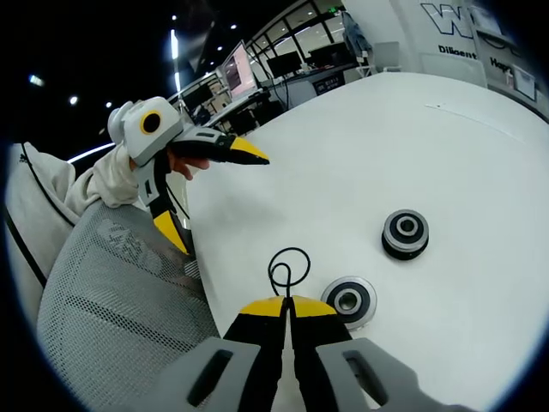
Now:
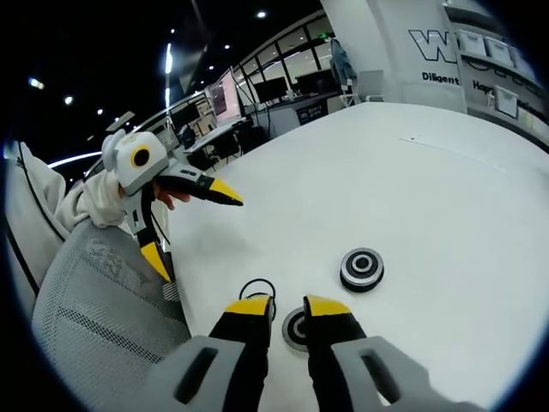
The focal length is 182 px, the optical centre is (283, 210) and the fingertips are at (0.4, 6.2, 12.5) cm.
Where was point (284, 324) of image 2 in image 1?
[323, 299]
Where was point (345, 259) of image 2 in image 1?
[388, 222]
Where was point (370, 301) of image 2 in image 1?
[416, 269]
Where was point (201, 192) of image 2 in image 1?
[221, 154]
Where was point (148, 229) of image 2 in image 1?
[162, 198]
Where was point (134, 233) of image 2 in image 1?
[147, 205]
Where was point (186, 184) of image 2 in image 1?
[204, 146]
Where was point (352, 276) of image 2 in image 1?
[397, 241]
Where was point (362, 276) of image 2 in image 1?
[408, 241]
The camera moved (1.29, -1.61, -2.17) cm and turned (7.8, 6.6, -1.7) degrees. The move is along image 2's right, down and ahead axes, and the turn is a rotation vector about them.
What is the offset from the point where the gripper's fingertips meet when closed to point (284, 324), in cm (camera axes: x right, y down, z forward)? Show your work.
In image 1: (323, 299)
Lens distortion: too large to triangulate
Depth by eye ≈ 13.3 cm
Right of the camera ≈ 0.1 cm
Down from the camera ≈ 9.7 cm
Offset = (right, down, depth) − fingertips = (0.1, 9.7, 13.3) − (0.4, 6.2, 12.5) = (-0.3, 3.5, 0.8) cm
Between the fingers? no
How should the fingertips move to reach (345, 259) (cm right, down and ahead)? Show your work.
In image 1: (388, 222)
Lens distortion: too large to triangulate
Depth by eye ≈ 16.5 cm
Right of the camera ≈ 6.0 cm
Down from the camera ≈ 4.7 cm
Offset = (right, down, depth) − fingertips = (6.0, 4.7, 16.5) − (0.4, 6.2, 12.5) = (5.6, -1.5, 4.0) cm
Between the fingers? no
